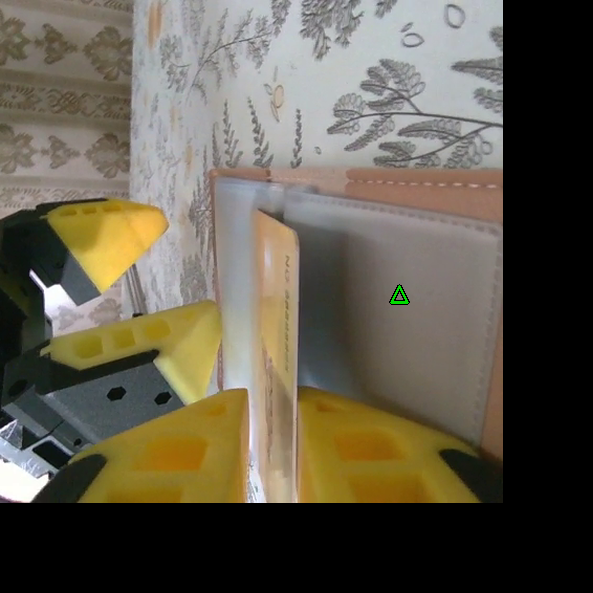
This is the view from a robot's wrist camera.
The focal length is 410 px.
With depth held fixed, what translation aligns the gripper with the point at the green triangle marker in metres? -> 0.027 metres to the right and 0.027 metres up
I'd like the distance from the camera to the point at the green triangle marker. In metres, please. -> 0.085 metres
